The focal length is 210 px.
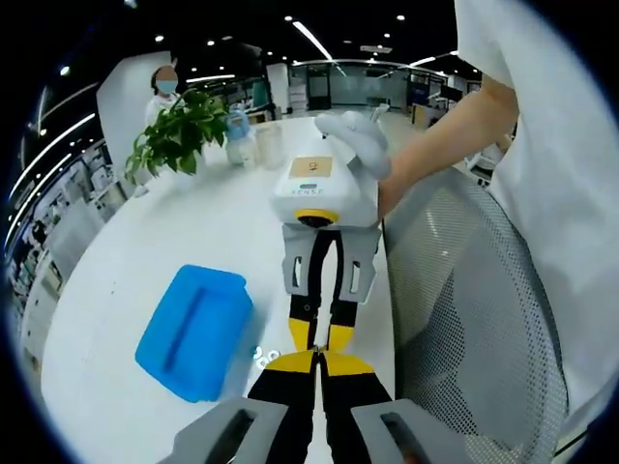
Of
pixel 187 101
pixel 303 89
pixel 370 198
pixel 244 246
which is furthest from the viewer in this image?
pixel 303 89

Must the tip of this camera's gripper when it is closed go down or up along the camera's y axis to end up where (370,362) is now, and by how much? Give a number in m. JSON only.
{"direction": "down", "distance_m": 0.072}

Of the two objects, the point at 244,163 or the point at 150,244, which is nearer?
the point at 150,244

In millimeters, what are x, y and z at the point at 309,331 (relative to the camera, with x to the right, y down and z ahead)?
(-10, 72, 175)

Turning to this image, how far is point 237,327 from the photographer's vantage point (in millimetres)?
229

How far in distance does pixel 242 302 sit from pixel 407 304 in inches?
9.01

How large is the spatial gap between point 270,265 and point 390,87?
5.953 metres

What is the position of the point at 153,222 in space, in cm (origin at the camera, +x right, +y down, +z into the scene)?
(-51.8, -8.9, 47.6)

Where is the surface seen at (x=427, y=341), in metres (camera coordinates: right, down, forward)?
(0.138, 0.117, 0.218)

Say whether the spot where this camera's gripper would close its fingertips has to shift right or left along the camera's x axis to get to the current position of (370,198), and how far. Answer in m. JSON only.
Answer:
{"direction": "right", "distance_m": 0.030}

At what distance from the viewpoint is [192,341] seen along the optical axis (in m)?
0.228

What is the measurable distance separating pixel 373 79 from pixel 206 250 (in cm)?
598.9

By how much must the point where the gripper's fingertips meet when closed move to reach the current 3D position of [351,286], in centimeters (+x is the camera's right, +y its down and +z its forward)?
(2.3, -2.9, 5.2)

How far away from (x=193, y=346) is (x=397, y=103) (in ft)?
20.035

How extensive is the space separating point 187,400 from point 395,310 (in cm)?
30.0

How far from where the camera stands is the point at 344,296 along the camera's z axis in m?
0.167

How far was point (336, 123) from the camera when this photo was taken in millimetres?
104

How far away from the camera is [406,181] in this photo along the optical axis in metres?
0.203

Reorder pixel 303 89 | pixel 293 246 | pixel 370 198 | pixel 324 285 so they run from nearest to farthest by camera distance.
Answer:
pixel 370 198
pixel 293 246
pixel 324 285
pixel 303 89

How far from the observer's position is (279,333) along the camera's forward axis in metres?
0.245

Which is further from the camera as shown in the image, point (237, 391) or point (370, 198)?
point (237, 391)

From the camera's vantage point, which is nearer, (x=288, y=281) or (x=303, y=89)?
(x=288, y=281)

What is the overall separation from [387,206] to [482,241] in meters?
0.123

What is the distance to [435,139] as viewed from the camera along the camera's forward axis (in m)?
0.181

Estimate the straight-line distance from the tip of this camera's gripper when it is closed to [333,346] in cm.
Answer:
5.8

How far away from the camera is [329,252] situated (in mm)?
339

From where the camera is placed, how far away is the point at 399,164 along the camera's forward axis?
0.653 ft
